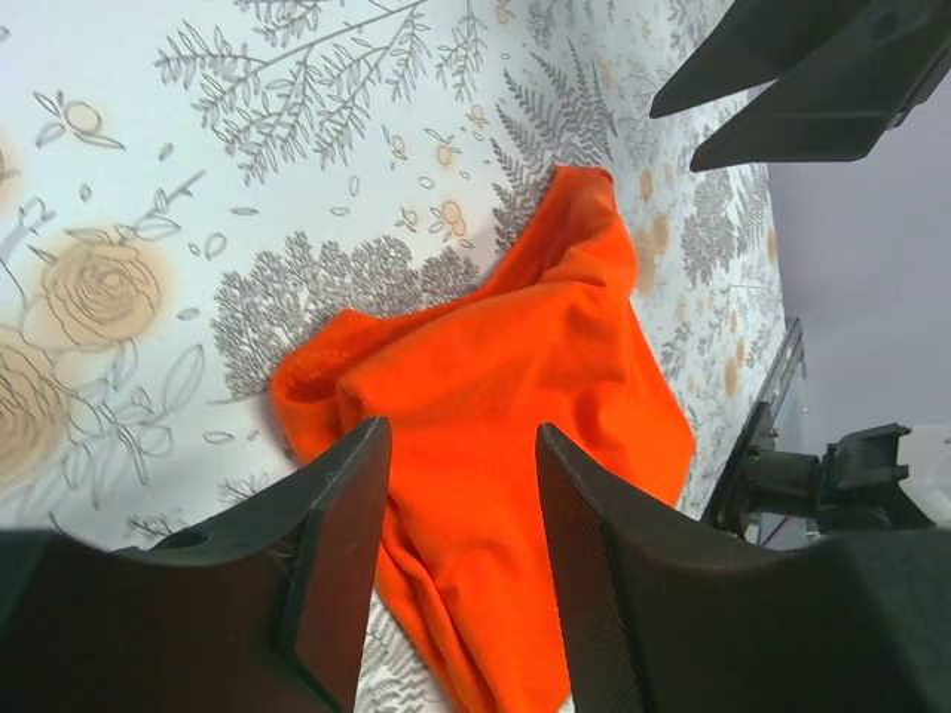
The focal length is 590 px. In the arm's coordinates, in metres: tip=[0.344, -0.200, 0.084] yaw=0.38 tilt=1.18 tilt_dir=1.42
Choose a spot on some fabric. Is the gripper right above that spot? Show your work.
Fabric: pixel (546, 345)
Going straight down, the gripper lands at: (328, 423)
Gap right in the image ≈ 0.076 m
Gap up in the image ≈ 0.028 m
Image right, in the arm's axes = (cos(yaw), sin(yaw)) = (cos(0.38), sin(0.38)) = (0.929, 0.371)
Image up, in the arm's axes = (-sin(yaw), cos(yaw)) = (-0.371, 0.929)
Move = gap right × image right + gap up × image up = 0.076 × (0.929, 0.371) + 0.028 × (-0.371, 0.929) = (0.060, 0.054) m
New position = tip + move = (0.344, -0.200) + (0.060, 0.054) = (0.404, -0.146) m
Distance to move = √(0.060² + 0.054²) = 0.081 m
Lined up (within 0.02 m)? 0.081 ≥ 0.02, so no
